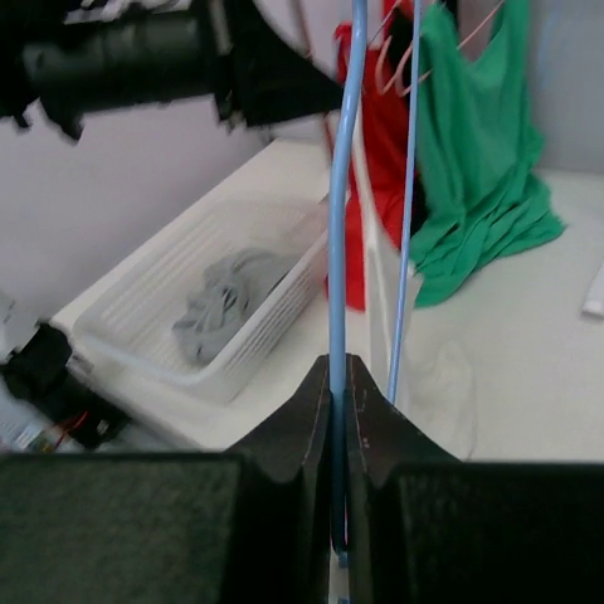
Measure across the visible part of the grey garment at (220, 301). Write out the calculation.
Actual size ≈ 18.9 cm
Edge pixels: (181, 348), (264, 250)
Size in the image = √((264 - 181)² + (348 - 250)²) = 128 px
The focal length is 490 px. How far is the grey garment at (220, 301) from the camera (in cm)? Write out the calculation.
Distance = focal length × actual size / size in the image = 490 × 18.9 / 128 = 72.4 cm
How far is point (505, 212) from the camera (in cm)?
74.0
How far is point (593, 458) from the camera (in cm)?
48.6
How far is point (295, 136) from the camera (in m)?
1.196
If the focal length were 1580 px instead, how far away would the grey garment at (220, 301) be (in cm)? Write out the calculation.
Distance = focal length × actual size / size in the image = 1580 × 18.9 / 128 = 233.3 cm
